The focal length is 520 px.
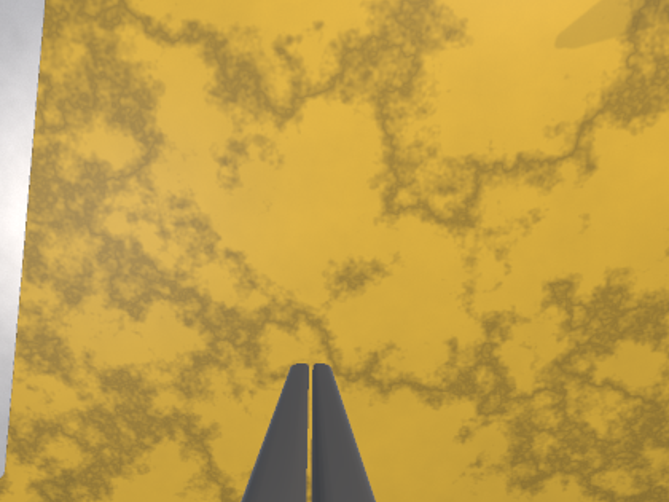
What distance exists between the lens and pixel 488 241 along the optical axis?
33.3cm

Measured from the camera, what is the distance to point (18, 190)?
1.039 ft

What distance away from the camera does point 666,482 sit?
1.321 feet

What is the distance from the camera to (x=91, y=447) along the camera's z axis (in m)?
0.387

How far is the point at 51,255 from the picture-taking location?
0.333m

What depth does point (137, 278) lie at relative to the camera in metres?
0.339

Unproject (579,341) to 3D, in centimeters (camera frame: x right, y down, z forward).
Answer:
(16.5, 6.2, 35.9)

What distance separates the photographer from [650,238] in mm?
334

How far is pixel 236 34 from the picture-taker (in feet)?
0.944

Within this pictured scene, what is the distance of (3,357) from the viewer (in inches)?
14.11
